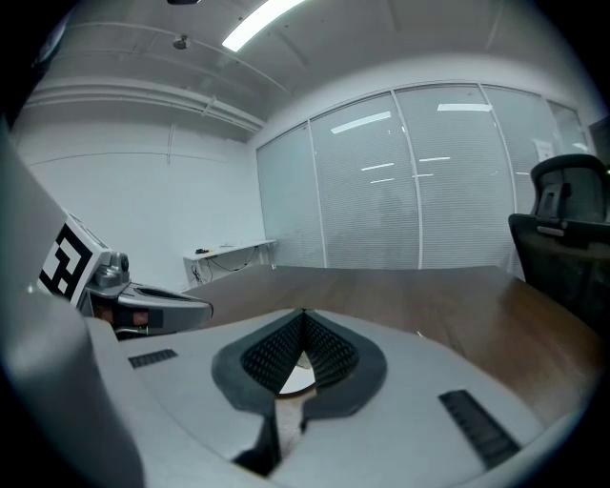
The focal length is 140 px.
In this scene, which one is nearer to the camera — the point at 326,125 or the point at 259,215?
the point at 326,125

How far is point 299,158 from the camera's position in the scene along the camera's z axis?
5.830 ft

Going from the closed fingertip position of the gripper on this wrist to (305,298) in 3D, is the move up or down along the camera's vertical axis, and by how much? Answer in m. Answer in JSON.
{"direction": "down", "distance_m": 0.113}

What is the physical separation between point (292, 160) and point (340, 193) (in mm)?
873

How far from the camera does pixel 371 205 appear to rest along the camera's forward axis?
141.4 cm

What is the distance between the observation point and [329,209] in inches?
66.49

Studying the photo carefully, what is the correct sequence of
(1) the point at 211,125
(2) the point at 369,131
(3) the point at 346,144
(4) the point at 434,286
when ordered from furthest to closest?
(1) the point at 211,125 > (3) the point at 346,144 > (2) the point at 369,131 > (4) the point at 434,286

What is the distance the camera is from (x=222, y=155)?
6.365ft

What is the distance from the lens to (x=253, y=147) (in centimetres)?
222.2

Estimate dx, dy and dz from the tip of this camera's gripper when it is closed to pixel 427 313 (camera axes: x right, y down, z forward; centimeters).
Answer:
(27.5, 10.5, 13.6)

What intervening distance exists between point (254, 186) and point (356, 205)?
1788 millimetres

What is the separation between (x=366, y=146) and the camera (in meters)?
1.303

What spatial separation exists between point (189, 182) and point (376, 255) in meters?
2.587

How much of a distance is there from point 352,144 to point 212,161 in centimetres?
201.4

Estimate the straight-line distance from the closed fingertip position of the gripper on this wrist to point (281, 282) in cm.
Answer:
45.6

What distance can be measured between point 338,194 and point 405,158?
800 mm

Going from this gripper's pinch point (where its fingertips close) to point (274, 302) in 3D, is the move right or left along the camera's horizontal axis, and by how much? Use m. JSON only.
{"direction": "left", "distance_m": 0.086}

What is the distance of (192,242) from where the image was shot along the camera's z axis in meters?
1.654

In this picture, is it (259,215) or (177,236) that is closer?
(177,236)

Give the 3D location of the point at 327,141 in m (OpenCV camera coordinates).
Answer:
(0.257, -1.210, 1.525)

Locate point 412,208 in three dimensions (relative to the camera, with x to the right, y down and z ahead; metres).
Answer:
(1.024, -0.324, 1.190)

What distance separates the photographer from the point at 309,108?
1557 millimetres

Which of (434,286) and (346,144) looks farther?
(346,144)

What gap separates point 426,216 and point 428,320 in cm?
133.2

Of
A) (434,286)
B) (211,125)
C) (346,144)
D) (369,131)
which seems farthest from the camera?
(211,125)

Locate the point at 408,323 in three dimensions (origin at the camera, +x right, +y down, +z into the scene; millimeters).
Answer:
(207, 166, 233)

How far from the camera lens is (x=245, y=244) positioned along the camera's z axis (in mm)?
1950
